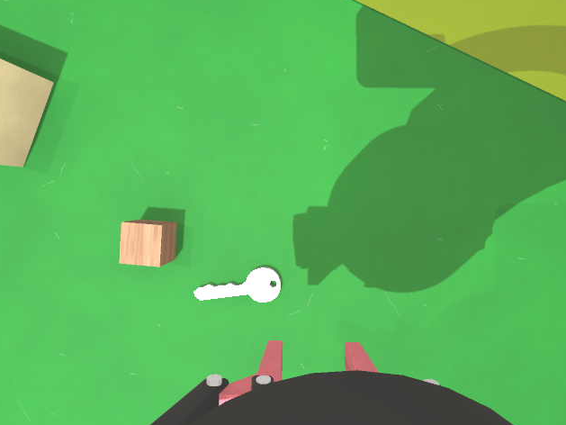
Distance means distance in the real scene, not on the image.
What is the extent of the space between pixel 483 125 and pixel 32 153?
257mm

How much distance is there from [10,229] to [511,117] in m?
0.29

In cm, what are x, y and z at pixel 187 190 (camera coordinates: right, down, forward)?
(-5.5, -1.3, 21.5)

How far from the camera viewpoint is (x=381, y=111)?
205 millimetres

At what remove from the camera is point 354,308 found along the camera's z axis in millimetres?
211

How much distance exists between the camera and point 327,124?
0.680 ft

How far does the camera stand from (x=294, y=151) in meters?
0.21

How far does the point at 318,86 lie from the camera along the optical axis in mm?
207

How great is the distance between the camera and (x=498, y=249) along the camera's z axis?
204mm

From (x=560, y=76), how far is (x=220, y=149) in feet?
4.00

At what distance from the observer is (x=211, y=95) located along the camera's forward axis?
211 mm

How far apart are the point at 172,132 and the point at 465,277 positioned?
184mm

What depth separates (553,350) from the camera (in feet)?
0.67

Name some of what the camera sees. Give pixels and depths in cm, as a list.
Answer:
- key (251, 287): 21.1 cm
- block (148, 242): 19.5 cm

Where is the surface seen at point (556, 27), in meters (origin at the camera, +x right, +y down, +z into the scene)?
(0.766, -0.518, 1.046)
